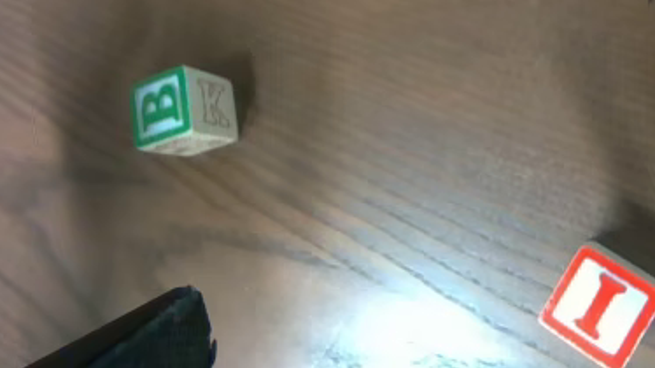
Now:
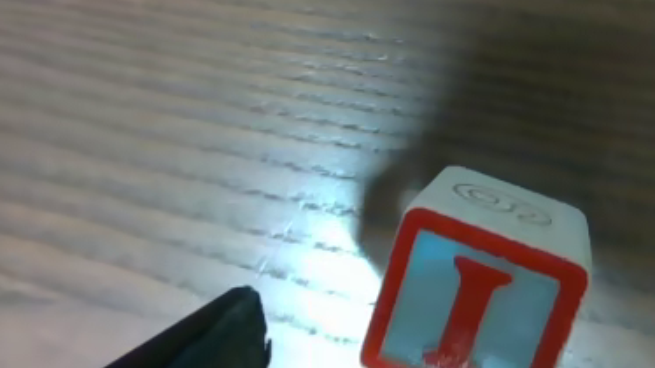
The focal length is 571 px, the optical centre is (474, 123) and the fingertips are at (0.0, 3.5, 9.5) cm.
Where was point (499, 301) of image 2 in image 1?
[617, 301]
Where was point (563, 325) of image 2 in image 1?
[645, 320]
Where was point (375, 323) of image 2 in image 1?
[552, 299]
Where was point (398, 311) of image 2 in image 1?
[565, 295]
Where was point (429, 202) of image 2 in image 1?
[590, 247]
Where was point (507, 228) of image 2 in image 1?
[628, 266]
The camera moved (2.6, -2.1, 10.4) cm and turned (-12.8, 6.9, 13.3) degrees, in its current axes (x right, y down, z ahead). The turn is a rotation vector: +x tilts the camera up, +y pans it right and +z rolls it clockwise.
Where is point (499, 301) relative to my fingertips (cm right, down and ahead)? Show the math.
Same point in image 1: (617, 301)
Lens distortion: small
Corrected for the turn = (617, 301) rotated by (12.8, -6.9, -13.3) degrees = (563, 139)
Shift in y = 139 - 301 = -162 px
Pixels from centre = 139 - 123 = 16 px
Depth = (focal length · move down - pixels from centre · move ahead) / shift = (571 · (-2.1) - 16 · 10.4) / (-162) = (-1199.1 - 166.4) / (-162) = -1365.5 / (-162) = 8.4 cm
Right of the camera = (x - centre x) · depth / focal length = (499 - 474) · 8.4 / 571 = 0.4 cm
Down from the camera = (y - centre y) · depth / focal length = (301 - 123) · 8.4 / 571 = 2.6 cm
Offset = (right, down, depth) - fingertips = (0.4, 2.6, 8.4) - (0.0, 3.5, 9.5) = (0.4, -0.9, -1.1) cm
Between the fingers? maybe
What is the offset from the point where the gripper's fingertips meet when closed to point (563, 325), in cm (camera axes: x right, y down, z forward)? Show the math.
Same point in image 1: (645, 320)
Lens distortion: small
Corrected for the turn = (645, 320) rotated by (12.8, -6.9, -13.3) degrees = (590, 150)
Shift in y = 150 - 325 = -175 px
Pixels from centre = 150 - 123 = 27 px
Depth = (focal length · move down - pixels from centre · move ahead) / shift = (571 · (-2.1) - 27 · 10.4) / (-175) = (-1199.1 - 280.8) / (-175) = -1479.9 / (-175) = 8.5 cm
Right of the camera = (x - centre x) · depth / focal length = (563 - 474) · 8.5 / 571 = 1.3 cm
Down from the camera = (y - centre y) · depth / focal length = (325 - 123) · 8.5 / 571 = 3.0 cm
Offset = (right, down, depth) - fingertips = (1.3, 3.0, 8.5) - (0.0, 3.5, 9.5) = (1.3, -0.5, -1.0) cm
Between the fingers? yes
